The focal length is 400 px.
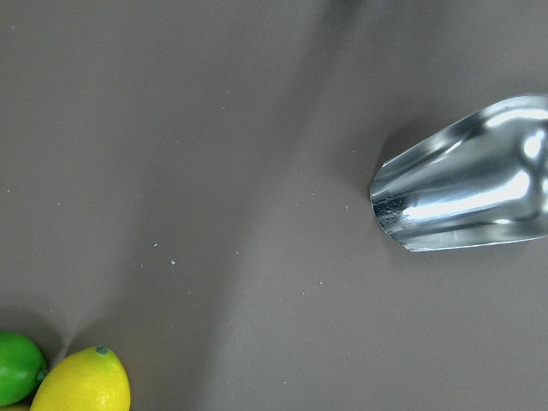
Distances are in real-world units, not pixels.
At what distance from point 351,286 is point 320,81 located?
0.160 meters

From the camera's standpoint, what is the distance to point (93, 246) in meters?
0.315

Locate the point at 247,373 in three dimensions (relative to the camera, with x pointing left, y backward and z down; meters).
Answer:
(0.022, -0.321, 0.138)

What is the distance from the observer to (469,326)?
1.027 feet

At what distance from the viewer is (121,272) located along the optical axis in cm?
31.7

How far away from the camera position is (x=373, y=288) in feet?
1.025

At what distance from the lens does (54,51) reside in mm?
303

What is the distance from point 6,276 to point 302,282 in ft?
0.786

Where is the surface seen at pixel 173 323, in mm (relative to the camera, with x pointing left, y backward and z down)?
(82, -319, 96)

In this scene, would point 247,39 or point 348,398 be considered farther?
point 348,398

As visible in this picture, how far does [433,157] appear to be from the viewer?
290mm

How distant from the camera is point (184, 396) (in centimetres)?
32.4

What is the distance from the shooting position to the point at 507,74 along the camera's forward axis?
29.5 centimetres

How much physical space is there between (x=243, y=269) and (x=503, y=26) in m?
0.268

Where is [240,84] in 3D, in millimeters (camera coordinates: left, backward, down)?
(27, -301, -91)

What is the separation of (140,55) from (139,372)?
252 millimetres

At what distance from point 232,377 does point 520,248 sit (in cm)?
24.9

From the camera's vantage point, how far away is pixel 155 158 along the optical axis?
1.010ft

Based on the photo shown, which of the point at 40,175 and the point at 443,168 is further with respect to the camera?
the point at 40,175

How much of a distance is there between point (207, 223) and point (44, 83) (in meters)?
0.166
